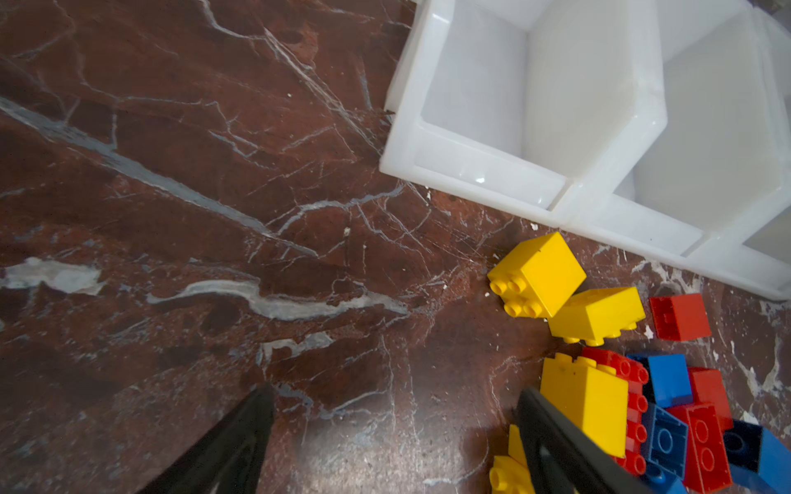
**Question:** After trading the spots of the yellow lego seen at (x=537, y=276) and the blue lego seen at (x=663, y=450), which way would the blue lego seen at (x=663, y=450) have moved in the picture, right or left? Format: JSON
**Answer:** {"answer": "left"}

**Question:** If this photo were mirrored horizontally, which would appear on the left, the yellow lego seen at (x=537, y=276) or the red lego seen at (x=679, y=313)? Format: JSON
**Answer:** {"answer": "the red lego"}

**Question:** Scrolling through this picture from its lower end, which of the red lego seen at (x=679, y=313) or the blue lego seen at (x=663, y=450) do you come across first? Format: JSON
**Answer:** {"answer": "the blue lego"}

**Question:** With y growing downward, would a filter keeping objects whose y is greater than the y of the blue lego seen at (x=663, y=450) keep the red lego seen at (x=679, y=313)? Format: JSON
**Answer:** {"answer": "no"}

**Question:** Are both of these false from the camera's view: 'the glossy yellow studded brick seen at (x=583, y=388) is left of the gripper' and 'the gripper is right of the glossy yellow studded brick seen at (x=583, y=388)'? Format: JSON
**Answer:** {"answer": "yes"}

